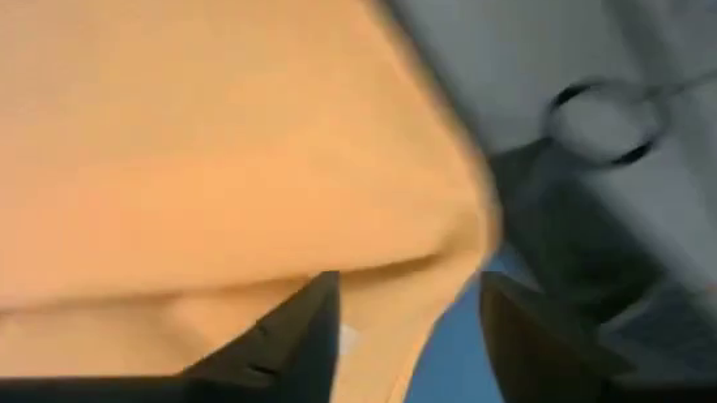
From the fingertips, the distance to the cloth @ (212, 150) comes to 163 mm.
